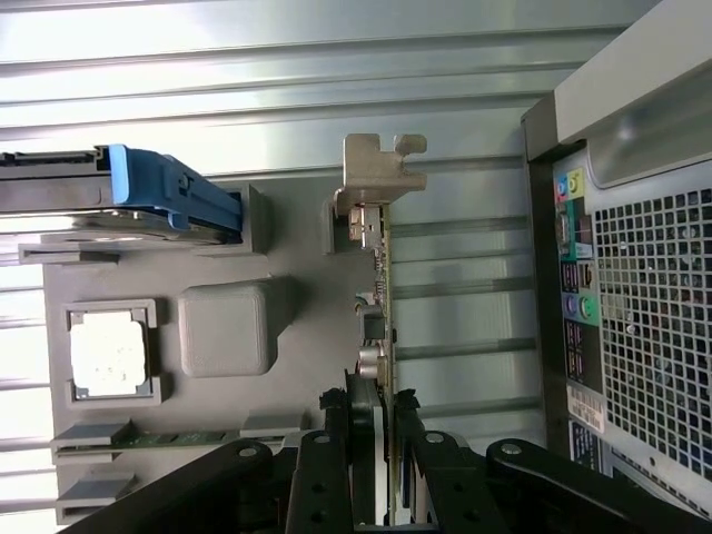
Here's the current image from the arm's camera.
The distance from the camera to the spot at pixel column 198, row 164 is 28.2 cm.
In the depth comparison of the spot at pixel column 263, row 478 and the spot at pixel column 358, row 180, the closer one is the spot at pixel column 263, row 478.
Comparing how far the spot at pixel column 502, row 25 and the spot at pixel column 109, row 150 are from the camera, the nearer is the spot at pixel column 109, row 150.
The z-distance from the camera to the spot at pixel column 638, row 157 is 19.4 cm.
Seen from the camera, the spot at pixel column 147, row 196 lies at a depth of 12.4 cm.
